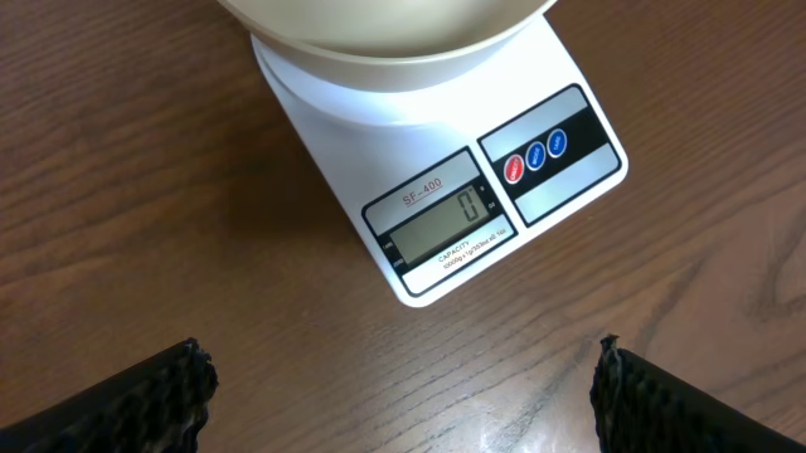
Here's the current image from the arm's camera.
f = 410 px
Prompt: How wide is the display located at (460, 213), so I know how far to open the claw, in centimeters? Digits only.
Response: 2

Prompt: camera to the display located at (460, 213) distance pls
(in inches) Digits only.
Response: 9

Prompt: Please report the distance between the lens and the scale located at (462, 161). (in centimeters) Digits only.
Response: 22

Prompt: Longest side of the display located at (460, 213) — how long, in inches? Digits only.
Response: 2

